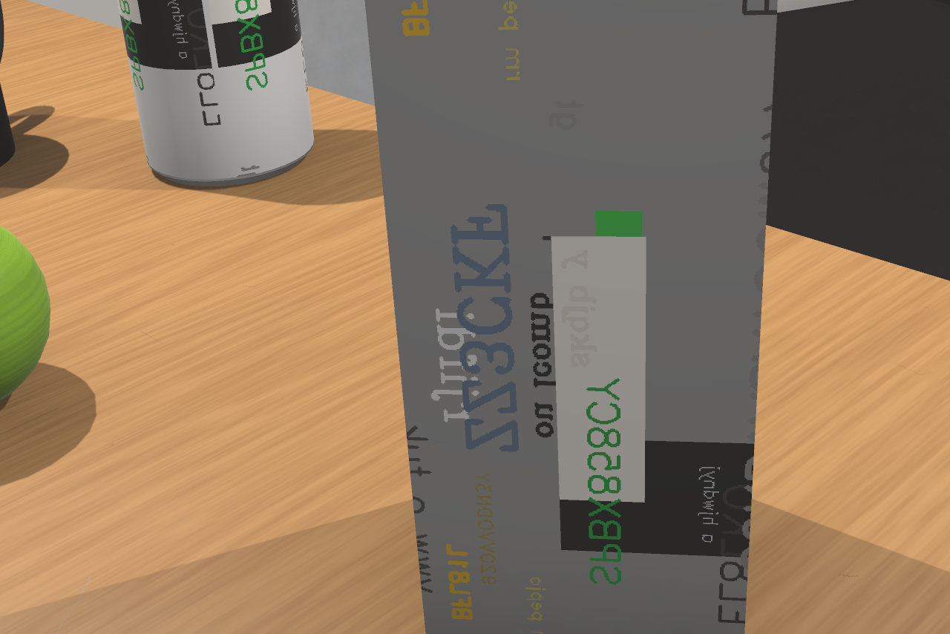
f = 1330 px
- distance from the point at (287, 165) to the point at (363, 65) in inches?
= 87.2
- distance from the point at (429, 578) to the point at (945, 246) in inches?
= 81.6
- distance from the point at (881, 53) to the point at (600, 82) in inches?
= 121.5
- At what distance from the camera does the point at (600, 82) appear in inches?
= 9.1
